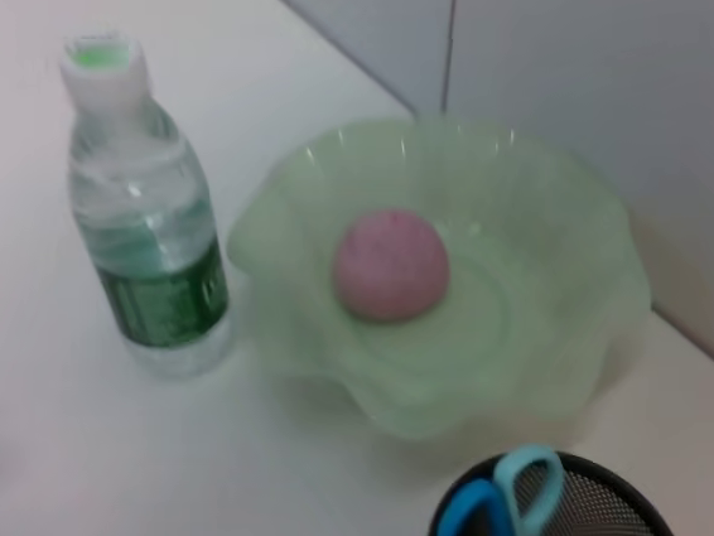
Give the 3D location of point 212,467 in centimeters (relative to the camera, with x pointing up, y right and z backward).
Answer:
(-9.8, -7.0, -37.8)

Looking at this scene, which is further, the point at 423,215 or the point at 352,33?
the point at 352,33

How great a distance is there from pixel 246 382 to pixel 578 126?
233mm

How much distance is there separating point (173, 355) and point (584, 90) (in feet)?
0.853

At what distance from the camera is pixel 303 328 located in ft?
1.310

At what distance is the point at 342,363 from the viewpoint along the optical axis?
40.1cm

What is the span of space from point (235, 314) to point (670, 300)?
247 mm

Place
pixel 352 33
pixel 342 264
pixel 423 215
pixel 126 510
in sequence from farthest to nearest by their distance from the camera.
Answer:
pixel 352 33
pixel 423 215
pixel 342 264
pixel 126 510

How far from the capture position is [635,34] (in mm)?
370

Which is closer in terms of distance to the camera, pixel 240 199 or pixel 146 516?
pixel 146 516

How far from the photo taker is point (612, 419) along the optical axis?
394 mm

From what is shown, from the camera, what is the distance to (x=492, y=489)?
257 mm

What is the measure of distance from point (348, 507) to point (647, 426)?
159mm

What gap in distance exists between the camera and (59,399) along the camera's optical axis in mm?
405

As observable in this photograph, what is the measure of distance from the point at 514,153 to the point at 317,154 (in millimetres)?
118

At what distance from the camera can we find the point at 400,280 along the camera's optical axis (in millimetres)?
409

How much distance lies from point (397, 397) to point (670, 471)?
0.453ft

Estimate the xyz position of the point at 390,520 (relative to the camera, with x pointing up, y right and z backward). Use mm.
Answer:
(-118, 16, -359)

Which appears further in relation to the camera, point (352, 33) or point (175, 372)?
point (352, 33)

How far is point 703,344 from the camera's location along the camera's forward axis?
422mm

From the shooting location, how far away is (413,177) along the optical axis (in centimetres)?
47.2

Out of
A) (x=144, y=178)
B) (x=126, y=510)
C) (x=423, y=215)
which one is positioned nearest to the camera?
(x=144, y=178)

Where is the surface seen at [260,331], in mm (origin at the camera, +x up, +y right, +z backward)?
(-31, -47, -375)
